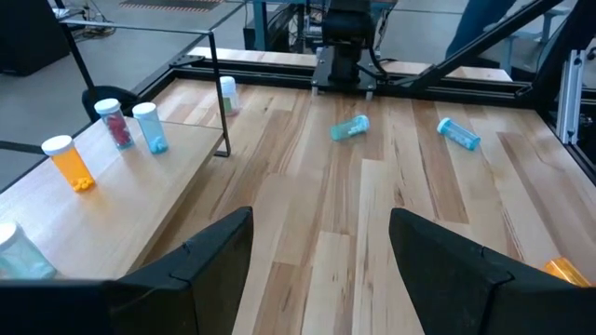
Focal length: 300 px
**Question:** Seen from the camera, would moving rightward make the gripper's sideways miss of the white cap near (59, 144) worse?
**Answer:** Yes

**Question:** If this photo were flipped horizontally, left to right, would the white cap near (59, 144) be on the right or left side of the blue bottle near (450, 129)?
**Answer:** Right

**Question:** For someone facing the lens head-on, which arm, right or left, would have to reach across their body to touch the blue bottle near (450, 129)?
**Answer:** Right

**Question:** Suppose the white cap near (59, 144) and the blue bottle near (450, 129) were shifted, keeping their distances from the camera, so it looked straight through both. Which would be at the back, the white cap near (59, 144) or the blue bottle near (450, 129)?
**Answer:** The blue bottle

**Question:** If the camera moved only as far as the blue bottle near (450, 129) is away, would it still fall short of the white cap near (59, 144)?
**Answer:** No

